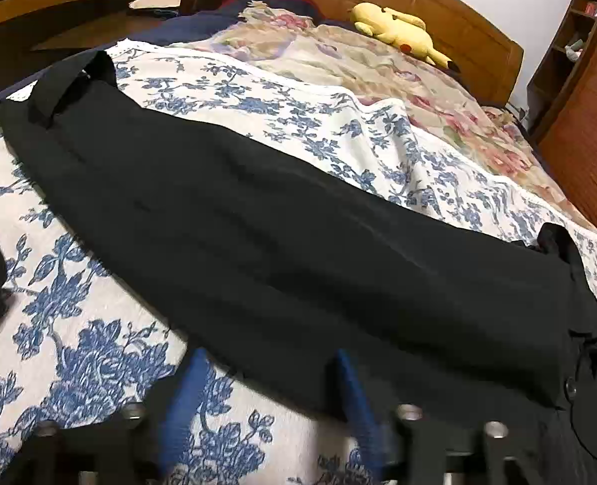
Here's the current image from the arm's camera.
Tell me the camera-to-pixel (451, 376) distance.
112mm
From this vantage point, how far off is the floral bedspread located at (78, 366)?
83mm
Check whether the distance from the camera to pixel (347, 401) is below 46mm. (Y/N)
N
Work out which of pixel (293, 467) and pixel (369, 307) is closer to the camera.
Pixel (293, 467)
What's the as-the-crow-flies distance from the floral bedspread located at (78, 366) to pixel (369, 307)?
113mm
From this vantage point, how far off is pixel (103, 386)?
82mm
